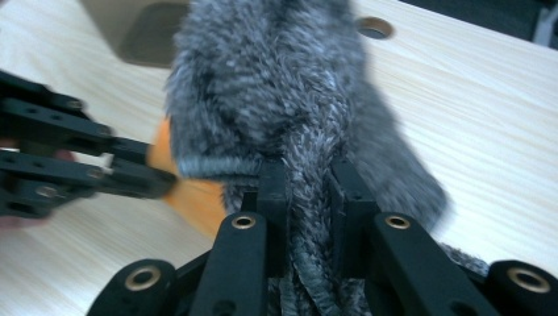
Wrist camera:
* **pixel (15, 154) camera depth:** 5.2 in
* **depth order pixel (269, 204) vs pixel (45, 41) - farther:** pixel (45, 41)
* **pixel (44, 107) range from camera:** 6.2 in
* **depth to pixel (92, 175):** 5.8 in
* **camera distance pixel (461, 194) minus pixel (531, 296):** 7.7 in
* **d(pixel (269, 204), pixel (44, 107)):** 6.2 in
